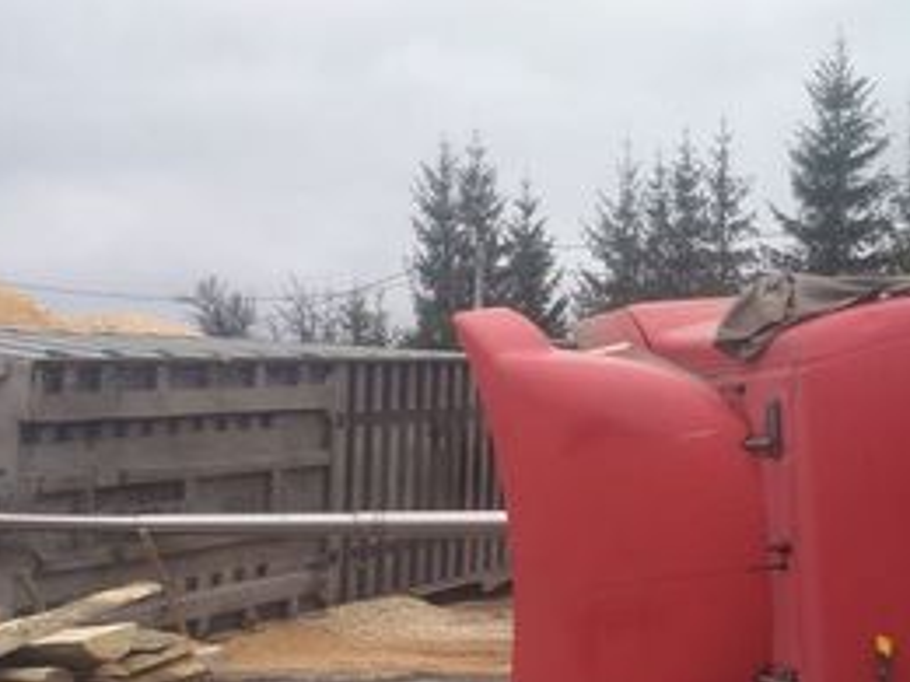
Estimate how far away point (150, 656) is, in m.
6.31
